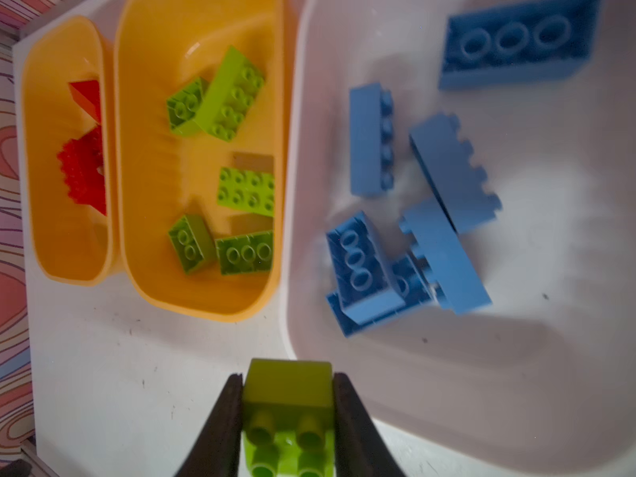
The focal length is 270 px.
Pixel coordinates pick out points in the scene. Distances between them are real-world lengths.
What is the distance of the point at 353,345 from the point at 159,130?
25.8cm

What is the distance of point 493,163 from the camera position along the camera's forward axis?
0.182 m

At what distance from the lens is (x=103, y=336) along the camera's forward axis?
1.123 feet

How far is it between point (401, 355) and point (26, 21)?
73.3 cm

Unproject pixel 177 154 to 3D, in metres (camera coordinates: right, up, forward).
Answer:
(-0.149, 0.083, 0.264)

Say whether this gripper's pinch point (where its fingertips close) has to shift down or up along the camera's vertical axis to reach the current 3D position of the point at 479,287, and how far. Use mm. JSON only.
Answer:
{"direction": "up", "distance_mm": 25}

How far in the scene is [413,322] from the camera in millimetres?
203

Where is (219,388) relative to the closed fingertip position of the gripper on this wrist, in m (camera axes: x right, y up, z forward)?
(-0.092, -0.099, 0.181)

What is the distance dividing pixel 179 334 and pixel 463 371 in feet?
0.895

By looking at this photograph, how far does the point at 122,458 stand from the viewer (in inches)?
13.48

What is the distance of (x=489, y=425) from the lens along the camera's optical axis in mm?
154

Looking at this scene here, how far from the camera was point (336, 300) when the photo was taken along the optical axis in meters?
0.198

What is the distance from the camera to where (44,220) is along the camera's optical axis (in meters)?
0.286

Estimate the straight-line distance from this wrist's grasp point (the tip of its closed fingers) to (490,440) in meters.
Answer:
0.120

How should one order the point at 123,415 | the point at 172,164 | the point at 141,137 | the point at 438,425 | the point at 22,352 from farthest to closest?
the point at 22,352
the point at 123,415
the point at 172,164
the point at 141,137
the point at 438,425

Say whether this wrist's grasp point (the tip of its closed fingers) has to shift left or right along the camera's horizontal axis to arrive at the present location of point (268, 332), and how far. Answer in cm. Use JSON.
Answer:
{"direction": "left", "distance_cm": 3.4}

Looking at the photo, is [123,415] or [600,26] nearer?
[600,26]

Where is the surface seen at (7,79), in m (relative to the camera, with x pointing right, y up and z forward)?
(-0.580, 0.280, 0.422)

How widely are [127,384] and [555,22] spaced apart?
0.505m

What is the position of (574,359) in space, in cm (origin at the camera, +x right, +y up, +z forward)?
(12.7, -5.7, 15.4)

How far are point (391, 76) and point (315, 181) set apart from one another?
8.6 centimetres

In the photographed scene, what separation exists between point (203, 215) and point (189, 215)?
16 mm

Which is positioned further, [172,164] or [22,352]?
[22,352]

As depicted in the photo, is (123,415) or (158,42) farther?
(123,415)

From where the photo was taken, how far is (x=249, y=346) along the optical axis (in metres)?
0.258

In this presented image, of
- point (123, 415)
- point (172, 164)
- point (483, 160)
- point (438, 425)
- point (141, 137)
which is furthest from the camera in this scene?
point (123, 415)

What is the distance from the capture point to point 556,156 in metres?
0.172
